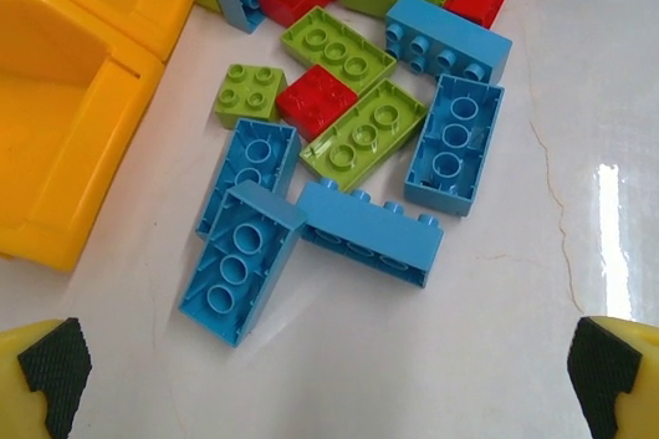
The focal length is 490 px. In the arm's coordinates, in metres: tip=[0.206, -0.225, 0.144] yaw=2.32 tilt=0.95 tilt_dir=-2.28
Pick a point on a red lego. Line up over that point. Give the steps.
Red lego: at (317, 100)
Spot straight below the gripper: (370, 388)
Offset right in the picture ≈ -0.019 m
Offset up in the picture ≈ 0.137 m
Picture right, in the arm's axes = (cos(yaw), sin(yaw)) = (cos(2.32), sin(2.32)) = (-0.681, 0.732)
Picture up, in the arm's axes = (-sin(yaw), cos(yaw)) = (-0.732, -0.681)
Move = offset right × picture right + offset up × picture up = -0.019 × (-0.681, 0.732) + 0.137 × (-0.732, -0.681) = (-0.087, -0.107) m
Goal = tip + move = (0.206, -0.225) + (-0.087, -0.107) = (0.119, -0.332) m
Distance to move = √((-0.087)² + (-0.107)²) = 0.138 m
Lined up before the move (within 0.02 m)? 0.138 ≥ 0.02, so no
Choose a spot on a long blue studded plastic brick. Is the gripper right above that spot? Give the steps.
Long blue studded plastic brick: at (428, 37)
Spot straight below the gripper: (370, 388)
Offset right in the picture ≈ 0.039 m
Offset up in the picture ≈ 0.161 m
Picture right, in the arm's axes = (cos(yaw), sin(yaw)) = (cos(2.32), sin(2.32)) = (-0.681, 0.732)
Picture up, in the arm's axes = (-sin(yaw), cos(yaw)) = (-0.732, -0.681)
Move = offset right × picture right + offset up × picture up = 0.039 × (-0.681, 0.732) + 0.161 × (-0.732, -0.681) = (-0.144, -0.081) m
Goal = tip + move = (0.206, -0.225) + (-0.144, -0.081) = (0.062, -0.306) m
Distance to move = √((-0.144)² + (-0.081)²) = 0.165 m
Lined up (within 0.02 m)? 0.165 ≥ 0.02, so no
